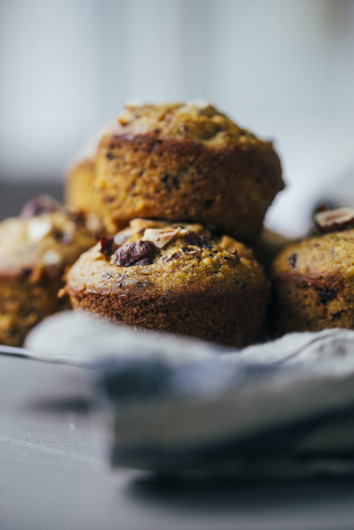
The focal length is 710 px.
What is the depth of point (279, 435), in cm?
18.9
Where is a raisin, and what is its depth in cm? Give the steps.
Position in the image: (40, 206)
Edge pixels: (20, 211), (59, 202)
Span in pixels = √((59 − 20)² + (211 − 202)²) = 40 px
Physical span ≈ 1.7 cm
Distance = focal length × physical span / span in pixels = 710 × 1.7 / 40 = 30.2 cm
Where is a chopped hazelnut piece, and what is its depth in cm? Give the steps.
Position in the image: (145, 224)
Edge pixels: (129, 225), (168, 223)
Span in pixels = √((168 − 129)² + (225 − 223)²) = 39 px
Physical span ≈ 1.3 cm
Distance = focal length × physical span / span in pixels = 710 × 1.3 / 39 = 23.7 cm
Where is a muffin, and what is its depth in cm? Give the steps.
Position in the image: (172, 282)
Edge pixels: (72, 266), (268, 296)
Span in pixels = √((268 − 72)² + (296 − 266)²) = 198 px
Physical span ≈ 6.5 cm
Distance = focal length × physical span / span in pixels = 710 × 6.5 / 198 = 23.3 cm
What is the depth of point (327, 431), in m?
0.190
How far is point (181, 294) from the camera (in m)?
0.225
